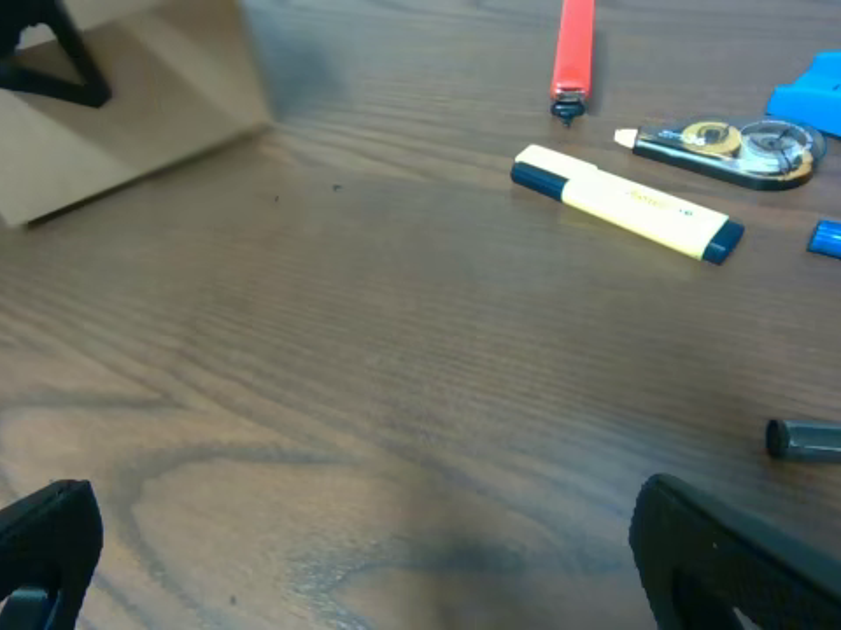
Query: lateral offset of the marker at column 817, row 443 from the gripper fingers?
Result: 0.158 meters to the right.
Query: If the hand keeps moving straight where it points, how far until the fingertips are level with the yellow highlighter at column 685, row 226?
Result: Something like 0.188 meters.
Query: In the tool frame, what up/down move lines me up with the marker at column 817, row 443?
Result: The gripper should go 0.051 meters down.
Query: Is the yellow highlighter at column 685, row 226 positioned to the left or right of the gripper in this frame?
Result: Right.
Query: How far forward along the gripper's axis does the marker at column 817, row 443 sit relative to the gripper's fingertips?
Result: Around 0.088 meters forward.
